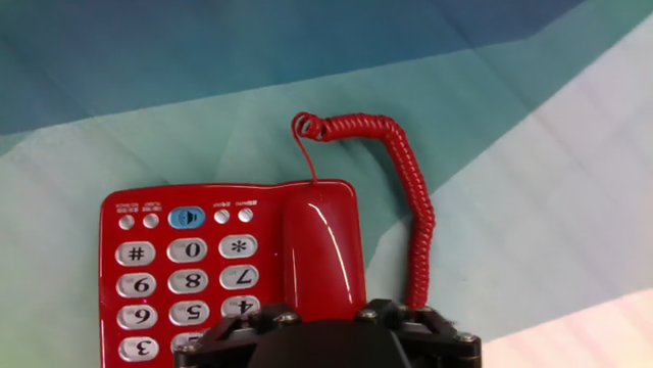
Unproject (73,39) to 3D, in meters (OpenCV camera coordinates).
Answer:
(-0.161, -0.095, 0.290)

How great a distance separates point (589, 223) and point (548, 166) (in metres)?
0.053

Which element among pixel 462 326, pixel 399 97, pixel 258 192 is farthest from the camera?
pixel 462 326

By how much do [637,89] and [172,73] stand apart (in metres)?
0.320

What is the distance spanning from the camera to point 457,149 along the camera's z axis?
0.319 m

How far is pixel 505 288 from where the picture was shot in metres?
0.333

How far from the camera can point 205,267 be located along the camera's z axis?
0.902ft

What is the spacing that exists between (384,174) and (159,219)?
0.484 feet

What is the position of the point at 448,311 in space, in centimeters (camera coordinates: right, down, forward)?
(8.4, 8.6, 33.1)

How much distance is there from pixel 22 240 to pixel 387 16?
279 millimetres

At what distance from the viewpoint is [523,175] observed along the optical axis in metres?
0.326

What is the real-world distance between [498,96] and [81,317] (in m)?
0.318

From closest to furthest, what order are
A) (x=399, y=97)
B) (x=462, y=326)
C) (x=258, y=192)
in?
(x=258, y=192) → (x=399, y=97) → (x=462, y=326)

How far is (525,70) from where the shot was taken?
31.8cm

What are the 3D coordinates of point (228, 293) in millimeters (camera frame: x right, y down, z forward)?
(-61, 61, 275)

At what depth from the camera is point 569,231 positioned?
333 mm

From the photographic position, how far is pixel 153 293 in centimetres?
27.2

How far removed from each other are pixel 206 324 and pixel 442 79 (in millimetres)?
218

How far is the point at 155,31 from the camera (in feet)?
0.965

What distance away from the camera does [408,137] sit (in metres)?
0.315

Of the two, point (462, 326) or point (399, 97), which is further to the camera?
point (462, 326)
